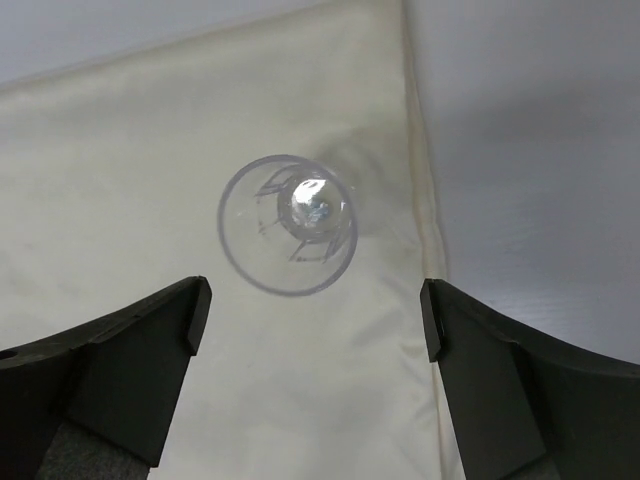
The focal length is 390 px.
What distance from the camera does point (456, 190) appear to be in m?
0.222

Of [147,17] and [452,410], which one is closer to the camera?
[452,410]

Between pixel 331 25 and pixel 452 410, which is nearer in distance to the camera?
pixel 452 410

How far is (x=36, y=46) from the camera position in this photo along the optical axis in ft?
0.799

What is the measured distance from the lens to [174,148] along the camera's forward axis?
0.244 m

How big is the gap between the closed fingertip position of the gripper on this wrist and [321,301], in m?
0.106

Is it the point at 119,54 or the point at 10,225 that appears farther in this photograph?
the point at 10,225

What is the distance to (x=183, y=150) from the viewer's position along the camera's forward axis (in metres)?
0.244

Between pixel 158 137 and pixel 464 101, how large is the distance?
0.183 metres

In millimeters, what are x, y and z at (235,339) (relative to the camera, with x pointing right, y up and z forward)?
(-65, -71, 272)

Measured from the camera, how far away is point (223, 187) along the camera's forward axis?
0.246m

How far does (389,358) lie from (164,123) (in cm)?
20.5

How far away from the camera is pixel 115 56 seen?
235mm

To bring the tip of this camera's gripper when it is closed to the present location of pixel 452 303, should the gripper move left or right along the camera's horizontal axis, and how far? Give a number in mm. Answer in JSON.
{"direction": "right", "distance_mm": 44}

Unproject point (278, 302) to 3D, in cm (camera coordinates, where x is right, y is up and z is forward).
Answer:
(-3.3, -4.3, 25.9)

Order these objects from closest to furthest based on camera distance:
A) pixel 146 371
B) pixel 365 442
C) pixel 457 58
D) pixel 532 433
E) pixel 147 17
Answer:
pixel 532 433 → pixel 146 371 → pixel 457 58 → pixel 147 17 → pixel 365 442

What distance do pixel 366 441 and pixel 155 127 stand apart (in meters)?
0.250

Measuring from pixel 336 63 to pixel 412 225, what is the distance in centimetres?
10.0

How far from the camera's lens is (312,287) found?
25.1 centimetres

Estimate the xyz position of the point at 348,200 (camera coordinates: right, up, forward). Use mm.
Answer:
(12, 22, 232)

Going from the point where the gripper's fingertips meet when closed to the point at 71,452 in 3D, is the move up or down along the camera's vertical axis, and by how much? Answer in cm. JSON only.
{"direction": "down", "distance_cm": 2.3}

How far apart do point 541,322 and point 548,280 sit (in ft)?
0.087

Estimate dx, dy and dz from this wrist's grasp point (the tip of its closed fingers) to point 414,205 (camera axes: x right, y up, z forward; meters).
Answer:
(0.055, 0.037, 0.076)

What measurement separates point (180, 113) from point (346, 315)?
16.2 cm

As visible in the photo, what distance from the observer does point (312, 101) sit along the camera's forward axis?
8.71 inches

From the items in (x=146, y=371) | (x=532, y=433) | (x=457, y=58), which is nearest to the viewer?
(x=532, y=433)

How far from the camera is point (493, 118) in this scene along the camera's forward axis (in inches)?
8.22
